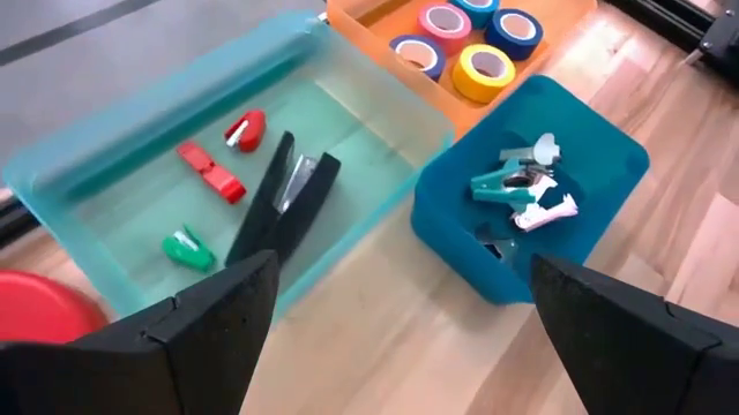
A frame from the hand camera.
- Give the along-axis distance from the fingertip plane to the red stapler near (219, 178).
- The approach depth from the fingertips to the red stapler near (219, 178) is about 0.197 metres.
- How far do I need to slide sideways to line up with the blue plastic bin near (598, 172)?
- To be in line with the blue plastic bin near (598, 172), the fingertips should slide 0.206 metres right.
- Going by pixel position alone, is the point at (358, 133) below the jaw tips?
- No.
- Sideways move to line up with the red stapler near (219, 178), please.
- To line the gripper up with the red stapler near (219, 178), it needs to move 0.134 metres left.
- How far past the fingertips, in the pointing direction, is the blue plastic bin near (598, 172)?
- Ignoring sideways offset, the blue plastic bin near (598, 172) is ahead of the fingertips along the gripper's pointing direction by 0.251 metres.
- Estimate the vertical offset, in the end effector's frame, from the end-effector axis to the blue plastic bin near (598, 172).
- The up/down move of the end effector in its own frame that lines it up with the blue plastic bin near (598, 172) is 0.031 metres down.
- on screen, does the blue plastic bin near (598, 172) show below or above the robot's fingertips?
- In the picture, the blue plastic bin near (598, 172) is above the robot's fingertips.
